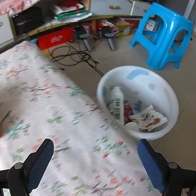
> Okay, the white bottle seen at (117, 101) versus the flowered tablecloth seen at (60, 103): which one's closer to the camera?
the flowered tablecloth
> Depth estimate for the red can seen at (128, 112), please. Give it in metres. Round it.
0.33m
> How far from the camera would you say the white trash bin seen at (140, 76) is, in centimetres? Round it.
30cm
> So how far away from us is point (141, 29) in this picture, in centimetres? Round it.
85cm
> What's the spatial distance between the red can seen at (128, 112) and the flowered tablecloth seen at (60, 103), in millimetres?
198mm
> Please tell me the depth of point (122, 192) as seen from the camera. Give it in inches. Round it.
5in
